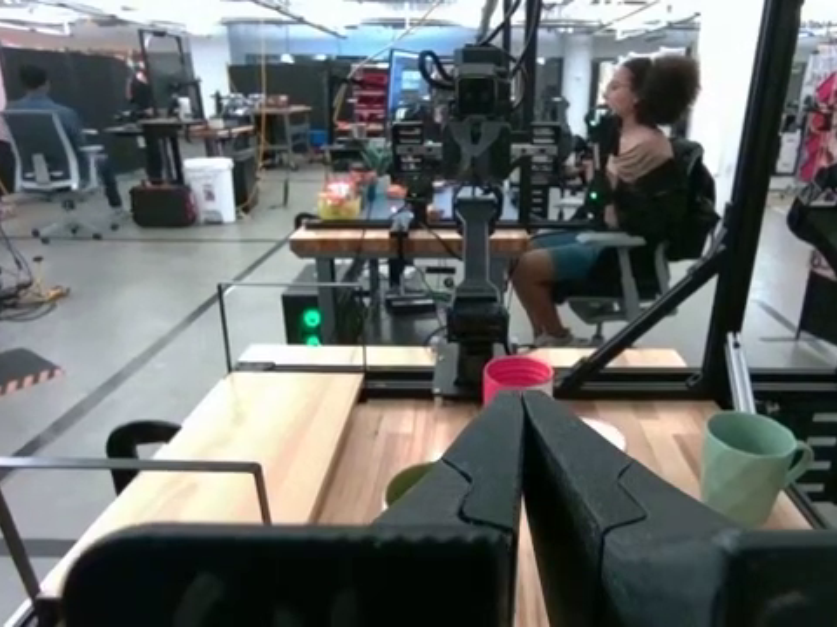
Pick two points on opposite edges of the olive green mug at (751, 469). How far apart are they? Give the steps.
Actual size: about 8.7 cm
Endpoints: (705, 438), (780, 488)
Size in pixels = sqrt((780 - 705)^2 + (488 - 438)^2) = 90 px
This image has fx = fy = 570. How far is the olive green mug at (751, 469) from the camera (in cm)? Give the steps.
Depth = focal length * actual size / size in pixels = 570 * 8.7 / 90 = 55.1 cm
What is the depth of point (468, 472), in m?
0.071
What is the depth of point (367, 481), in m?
0.664
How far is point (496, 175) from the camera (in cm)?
57.8
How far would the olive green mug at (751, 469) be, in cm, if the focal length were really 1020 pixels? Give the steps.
Depth = focal length * actual size / size in pixels = 1020 * 8.7 / 90 = 98.6 cm
